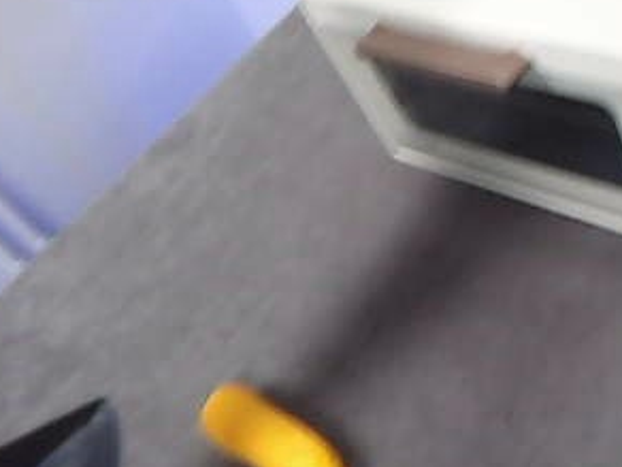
<question>depth of point (350,163)
Use a full sentence.</question>
<answer>Seen from the camera, point (350,163) lies at a depth of 882 mm.</answer>
<question>how far is point (350,163) from point (75,397) in real life
Tell me briefly.</question>
<answer>Going straight from point (75,397) to point (350,163) covers 308 mm.</answer>
<question>Is point (233,412) less than 1000 mm away from where the picture was taken? Return a boolean.</question>
<answer>True</answer>
